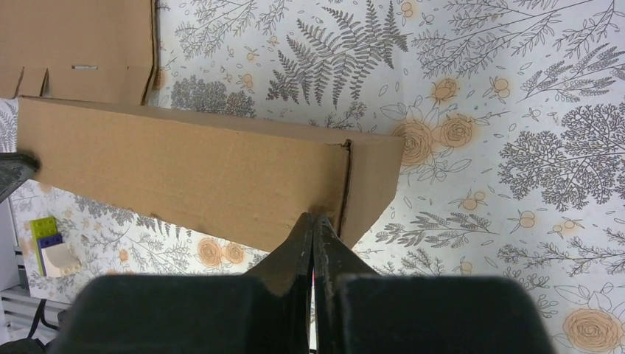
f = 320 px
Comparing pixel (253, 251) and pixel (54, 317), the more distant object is pixel (54, 317).
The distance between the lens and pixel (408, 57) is 29.4 cm.
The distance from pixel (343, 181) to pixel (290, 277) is 7.6 cm.
